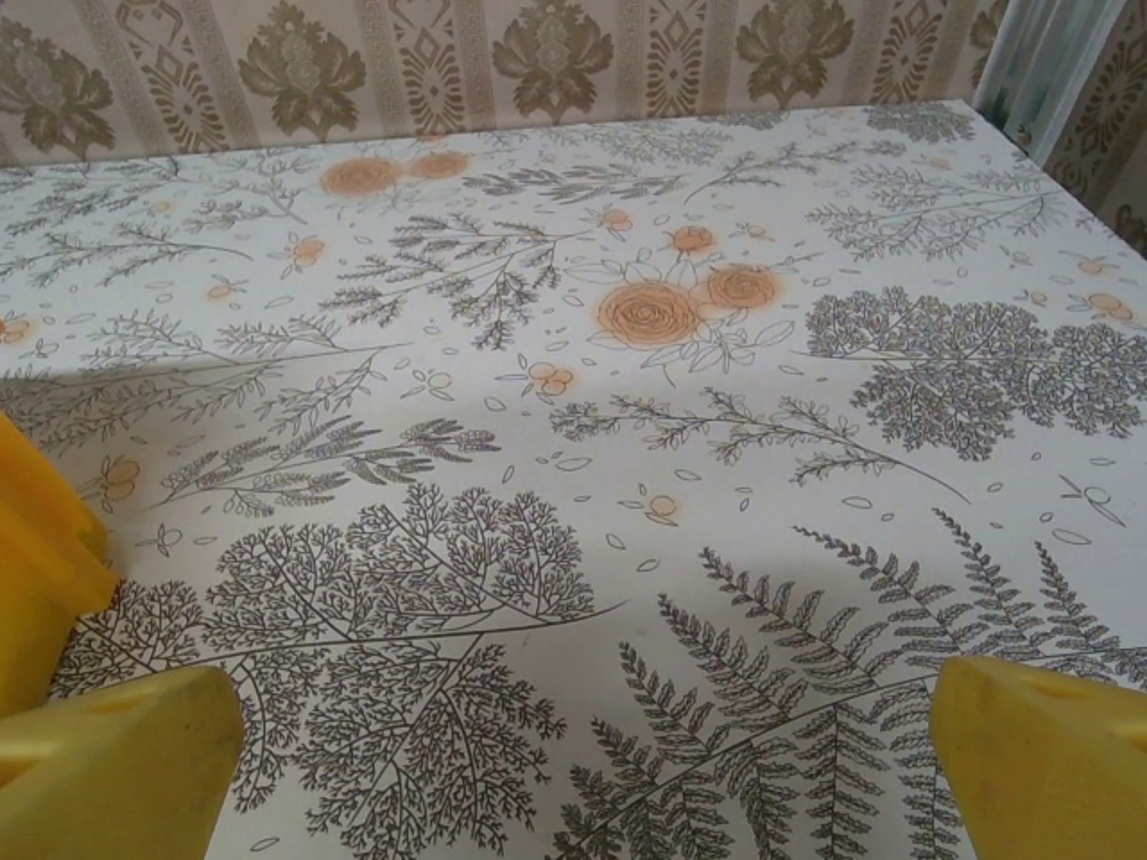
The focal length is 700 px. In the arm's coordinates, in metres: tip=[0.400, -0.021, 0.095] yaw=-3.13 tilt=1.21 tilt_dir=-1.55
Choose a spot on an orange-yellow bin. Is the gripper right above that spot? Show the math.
Orange-yellow bin: pixel (58, 581)
Going straight down, the gripper lands at: (598, 853)
Error right in the image ≈ -0.134 m
Error up in the image ≈ 0.058 m
Image right, in the arm's axes = (cos(yaw), sin(yaw)) = (cos(-3.13), sin(-3.13)) = (-1.000, -0.012)
Image up, in the arm's axes = (-sin(yaw), cos(yaw)) = (0.012, -1.000)
Move = error right · image right + error up · image up = -0.134 · (-1.000, -0.012) + 0.058 · (0.012, -1.000) = (0.135, -0.056) m
Goal = tip + move = (0.400, -0.021) + (0.135, -0.056) = (0.535, -0.077) m
Distance to move = √(0.135² + (-0.056)²) = 0.146 m
Lined up (within 0.02 m)? 0.146 ≥ 0.02, so no
